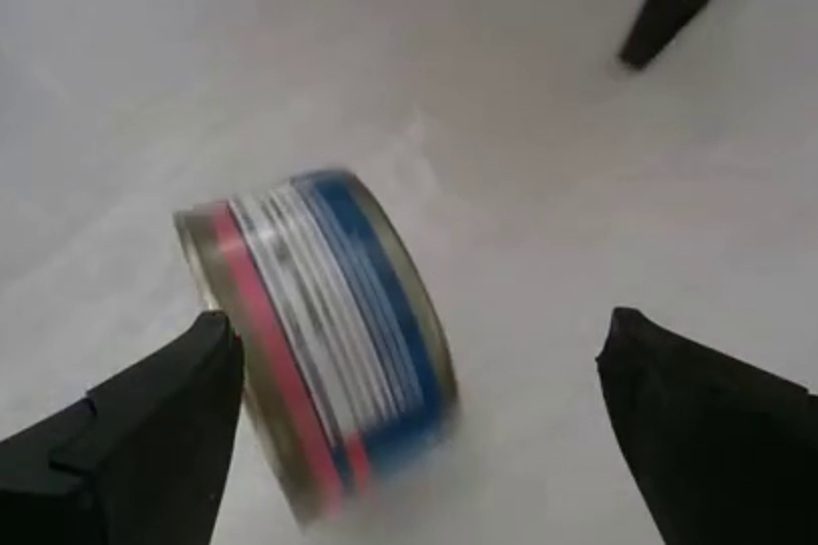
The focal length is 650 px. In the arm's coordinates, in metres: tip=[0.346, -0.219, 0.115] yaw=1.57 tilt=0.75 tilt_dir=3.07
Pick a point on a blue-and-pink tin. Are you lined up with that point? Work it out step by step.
Blue-and-pink tin: pixel (324, 338)
Spot straight below the gripper: (400, 377)
Offset right in the picture ≈ -0.016 m
Offset up in the picture ≈ 0.007 m
Picture right, in the arm's axes = (cos(yaw), sin(yaw)) = (cos(1.57), sin(1.57)) = (0.001, 1.000)
Picture up, in the arm's axes = (-sin(yaw), cos(yaw)) = (-1.000, 0.001)
Move = offset right × picture right + offset up × picture up = -0.016 × (0.001, 1.000) + 0.007 × (-1.000, 0.001) = (-0.007, -0.016) m
Target = tip + move = (0.346, -0.219) + (-0.007, -0.016) = (0.339, -0.235) m
Distance to move = √((-0.007)² + (-0.016)²) = 0.017 m
Lined up (within 0.02 m)? 0.017 < 0.02, so yes
